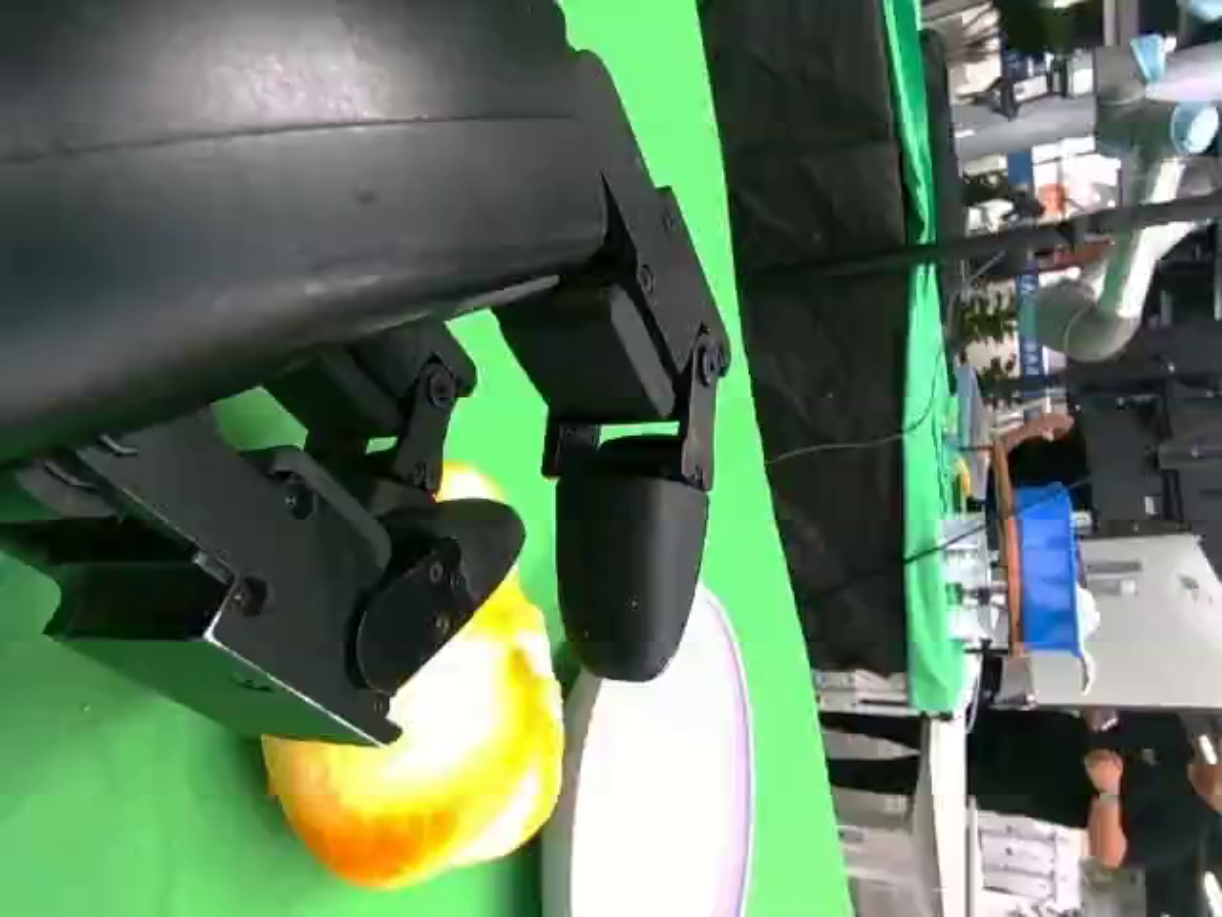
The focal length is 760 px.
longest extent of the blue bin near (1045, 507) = 9.7 inches
